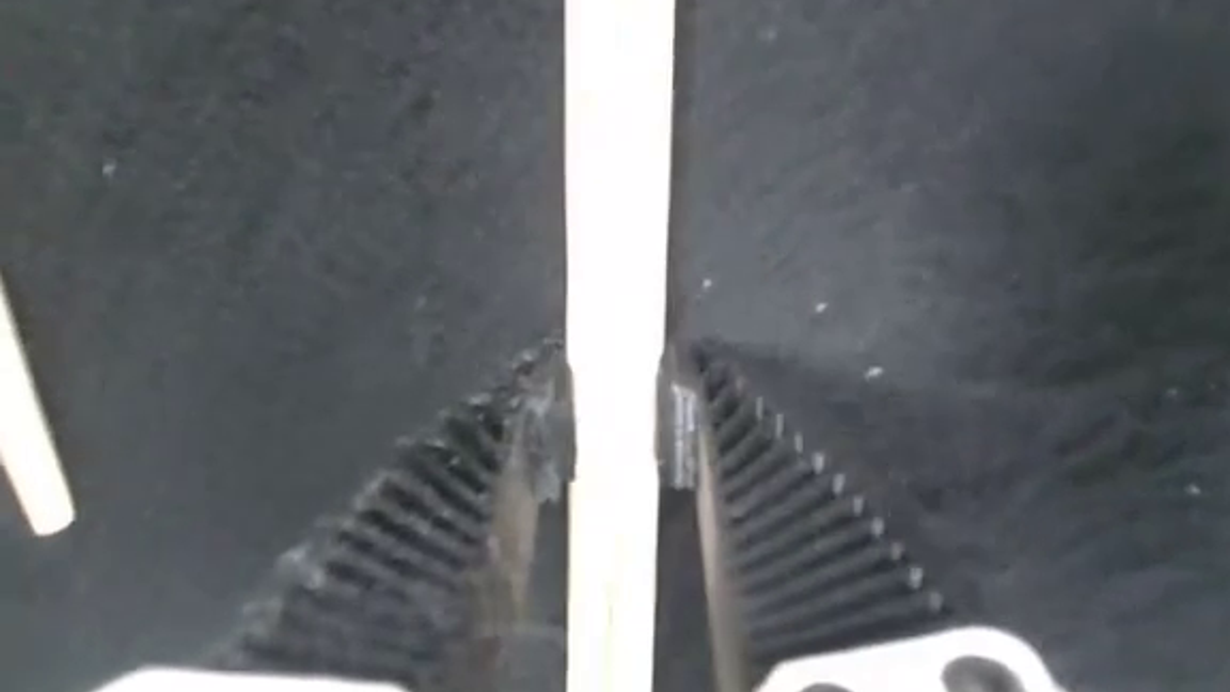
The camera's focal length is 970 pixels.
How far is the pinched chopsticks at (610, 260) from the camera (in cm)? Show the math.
Actual size ~ 1.2 cm
Endpoints: (566, 260), (667, 260)
Size in pixels = 667 - 566 = 101 px
Distance from the camera = focal length * actual size / size in pixels = 970 * 1.2 / 101 = 11.5 cm
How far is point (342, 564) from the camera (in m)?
0.090
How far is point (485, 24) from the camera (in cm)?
10.7
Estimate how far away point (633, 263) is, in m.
0.117
